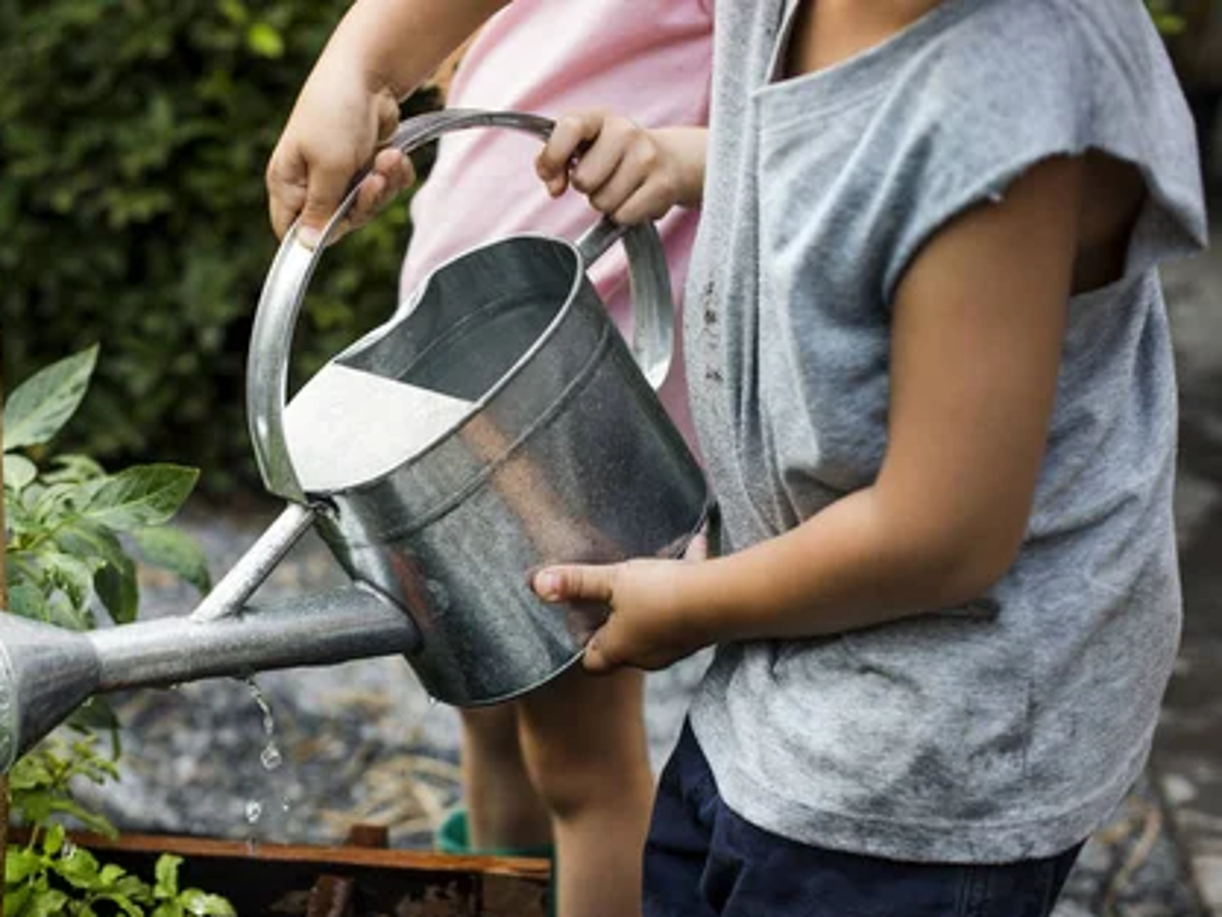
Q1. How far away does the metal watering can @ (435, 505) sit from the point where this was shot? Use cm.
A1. 171.1 centimetres

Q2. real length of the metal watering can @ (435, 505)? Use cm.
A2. 40.8 centimetres

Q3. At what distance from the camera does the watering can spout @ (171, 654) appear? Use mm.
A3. 1675 millimetres

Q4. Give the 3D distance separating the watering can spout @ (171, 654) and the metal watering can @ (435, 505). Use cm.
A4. 15.6 centimetres

